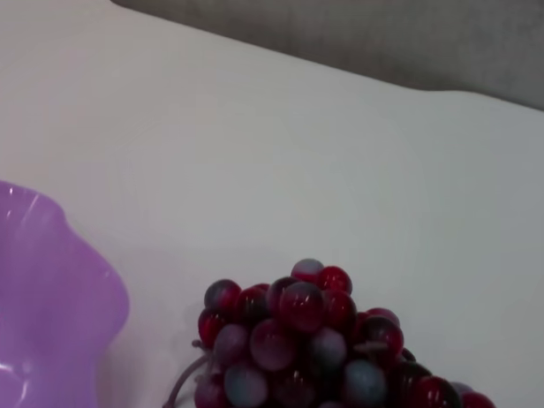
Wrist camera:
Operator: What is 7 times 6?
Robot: 7 times 6 is 42.
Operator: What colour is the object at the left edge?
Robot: Light purple.
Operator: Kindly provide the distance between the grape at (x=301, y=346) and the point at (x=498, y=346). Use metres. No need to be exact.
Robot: 0.14 meters
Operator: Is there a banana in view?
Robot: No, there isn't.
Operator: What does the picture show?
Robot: A bunch of dark red grapes and part of a wavy-edged purple bowl-like object sit on a white surface, with a grey area behind.
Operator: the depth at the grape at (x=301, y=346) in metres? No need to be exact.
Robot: 0.21 meters
